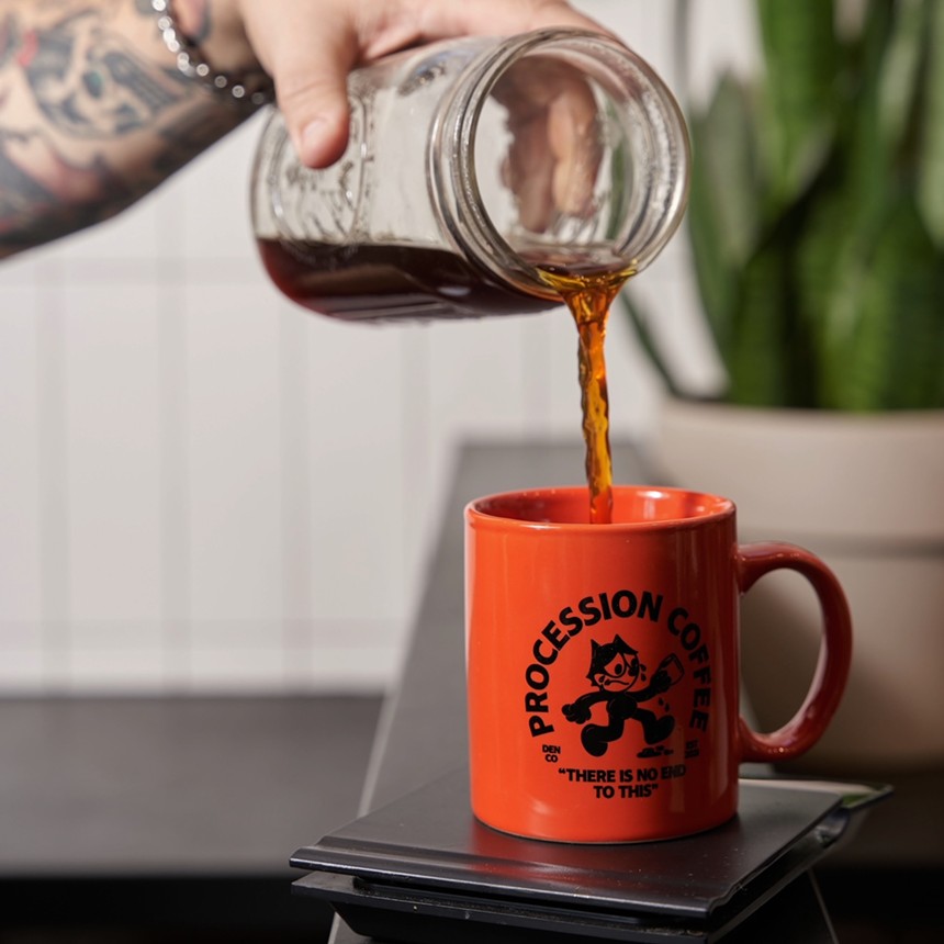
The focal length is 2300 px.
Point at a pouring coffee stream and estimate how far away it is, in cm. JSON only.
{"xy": [593, 370], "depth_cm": 69.6}
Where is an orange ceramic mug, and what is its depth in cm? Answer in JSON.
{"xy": [620, 664], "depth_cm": 63.9}
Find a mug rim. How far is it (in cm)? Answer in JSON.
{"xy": [553, 494], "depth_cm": 71.0}
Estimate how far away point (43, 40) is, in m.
1.03
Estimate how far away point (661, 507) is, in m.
0.70
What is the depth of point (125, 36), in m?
0.99
